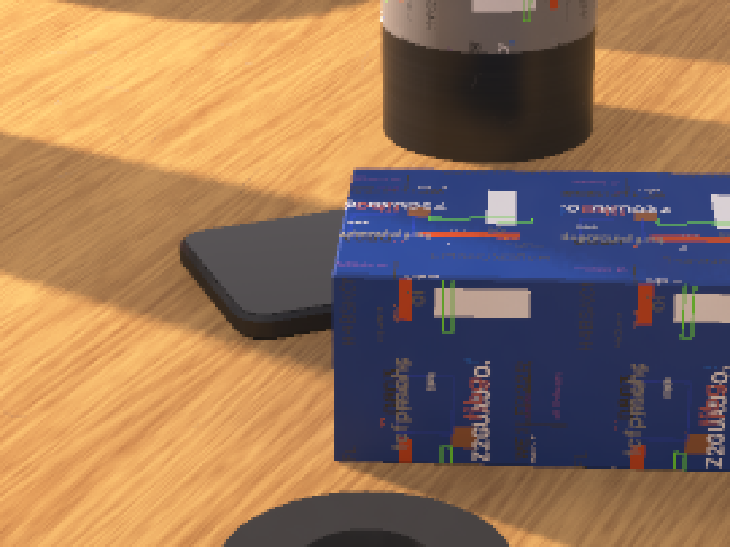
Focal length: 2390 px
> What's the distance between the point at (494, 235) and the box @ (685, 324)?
5.8 centimeters
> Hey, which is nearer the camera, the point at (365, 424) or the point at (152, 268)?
the point at (365, 424)
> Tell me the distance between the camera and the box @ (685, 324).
60.8 centimeters
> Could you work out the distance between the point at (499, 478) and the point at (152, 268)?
17.3 centimeters
